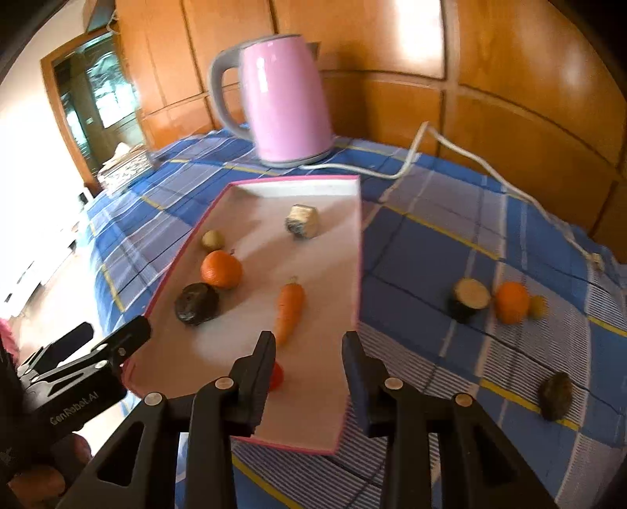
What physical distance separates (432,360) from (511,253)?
0.190 m

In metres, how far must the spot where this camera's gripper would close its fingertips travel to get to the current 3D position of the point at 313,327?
0.062

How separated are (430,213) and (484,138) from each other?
0.755 feet

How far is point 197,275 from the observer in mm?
247

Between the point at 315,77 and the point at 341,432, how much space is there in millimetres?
437

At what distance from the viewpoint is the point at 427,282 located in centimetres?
21.3

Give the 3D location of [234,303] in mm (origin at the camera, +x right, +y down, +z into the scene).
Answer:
(-69, 28, 216)

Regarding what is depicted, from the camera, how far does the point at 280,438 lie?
13.8cm

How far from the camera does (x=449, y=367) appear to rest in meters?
0.159

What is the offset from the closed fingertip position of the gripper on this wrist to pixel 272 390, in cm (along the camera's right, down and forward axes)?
(-2.7, 4.9, 3.2)

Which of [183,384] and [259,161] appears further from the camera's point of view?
[259,161]

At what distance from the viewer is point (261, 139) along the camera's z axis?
36.2cm

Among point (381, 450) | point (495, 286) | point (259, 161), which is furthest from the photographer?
point (259, 161)

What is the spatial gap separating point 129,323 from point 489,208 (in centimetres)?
42.9

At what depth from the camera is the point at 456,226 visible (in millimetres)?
256

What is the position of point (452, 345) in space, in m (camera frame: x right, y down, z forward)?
(0.121, 0.061, 0.171)

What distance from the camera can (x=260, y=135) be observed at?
1.169 feet

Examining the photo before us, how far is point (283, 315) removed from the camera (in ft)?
0.614

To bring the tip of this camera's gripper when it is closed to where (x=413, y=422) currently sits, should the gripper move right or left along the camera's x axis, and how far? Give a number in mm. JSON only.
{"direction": "right", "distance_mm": 29}

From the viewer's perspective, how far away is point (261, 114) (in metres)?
0.323

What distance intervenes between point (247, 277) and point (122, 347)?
0.145 metres

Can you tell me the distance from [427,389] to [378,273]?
0.116 meters

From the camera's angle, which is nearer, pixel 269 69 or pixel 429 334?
pixel 429 334

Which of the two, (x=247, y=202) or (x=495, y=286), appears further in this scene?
(x=247, y=202)

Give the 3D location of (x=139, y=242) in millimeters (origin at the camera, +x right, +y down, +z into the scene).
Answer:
(-273, -49, 319)

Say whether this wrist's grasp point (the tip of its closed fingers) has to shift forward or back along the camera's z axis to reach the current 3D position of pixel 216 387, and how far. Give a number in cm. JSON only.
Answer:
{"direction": "back", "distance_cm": 5.9}

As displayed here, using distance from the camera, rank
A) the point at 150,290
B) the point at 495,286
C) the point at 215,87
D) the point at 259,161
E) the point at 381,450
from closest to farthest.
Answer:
1. the point at 381,450
2. the point at 495,286
3. the point at 150,290
4. the point at 215,87
5. the point at 259,161
